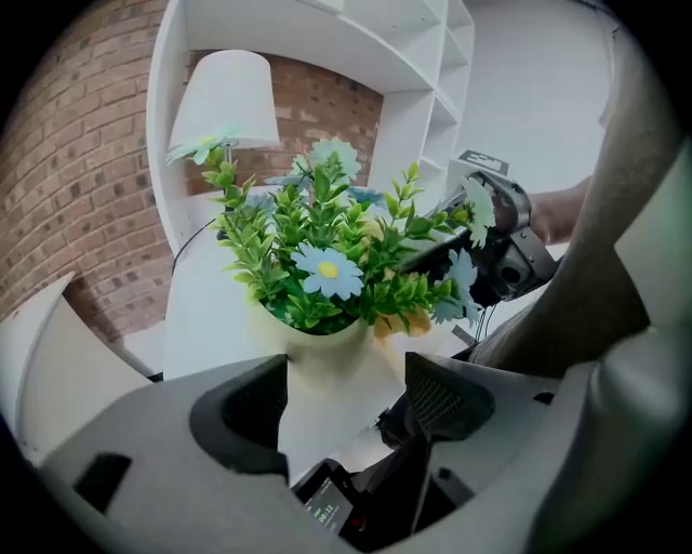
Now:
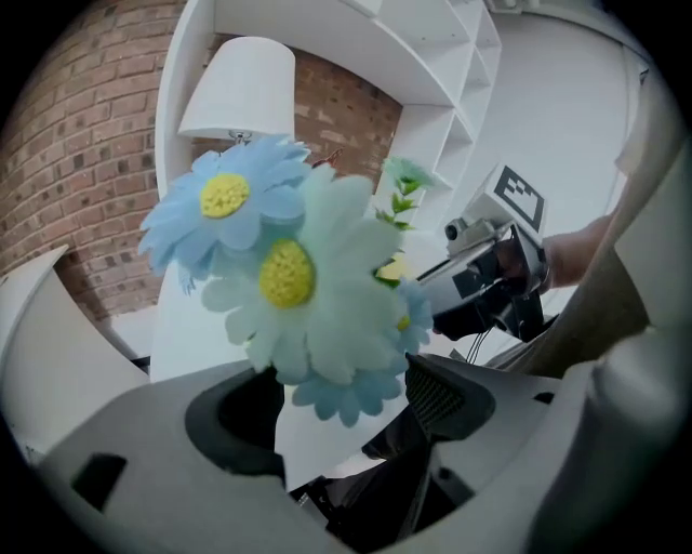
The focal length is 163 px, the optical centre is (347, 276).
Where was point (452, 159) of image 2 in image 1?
[438, 142]
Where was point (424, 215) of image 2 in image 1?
[421, 199]
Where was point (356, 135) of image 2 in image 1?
[341, 130]
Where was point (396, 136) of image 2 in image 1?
[380, 126]
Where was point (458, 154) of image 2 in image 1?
[444, 136]
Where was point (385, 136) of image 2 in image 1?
[370, 128]
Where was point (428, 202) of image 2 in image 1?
[421, 187]
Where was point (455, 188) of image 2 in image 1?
[446, 170]
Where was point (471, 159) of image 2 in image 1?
[459, 139]
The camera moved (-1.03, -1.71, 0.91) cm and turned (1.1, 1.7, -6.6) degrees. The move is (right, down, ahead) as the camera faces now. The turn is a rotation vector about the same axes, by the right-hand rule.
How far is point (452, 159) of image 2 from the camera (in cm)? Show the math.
In image 1: (438, 142)
Lens distortion: too large to triangulate
Depth ~ 60.9 cm
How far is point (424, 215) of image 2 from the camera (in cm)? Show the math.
In image 1: (421, 199)
Lens distortion: too large to triangulate
Depth ~ 79.0 cm
